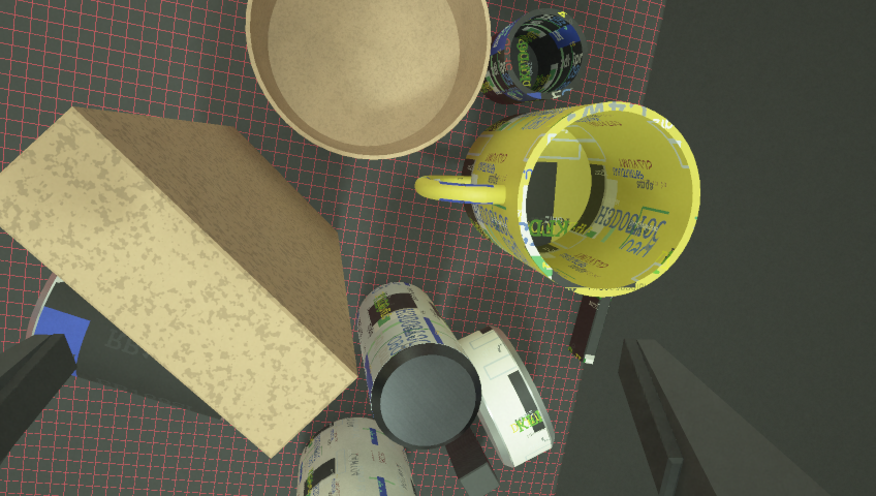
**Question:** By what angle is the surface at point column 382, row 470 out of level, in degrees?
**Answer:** 90

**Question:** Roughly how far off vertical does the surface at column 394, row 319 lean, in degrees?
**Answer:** 0

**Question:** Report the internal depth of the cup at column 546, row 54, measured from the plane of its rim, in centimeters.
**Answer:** 7

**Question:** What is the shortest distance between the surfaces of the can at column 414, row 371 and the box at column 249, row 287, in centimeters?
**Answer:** 4

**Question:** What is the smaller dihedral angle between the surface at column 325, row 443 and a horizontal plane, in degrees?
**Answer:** 90

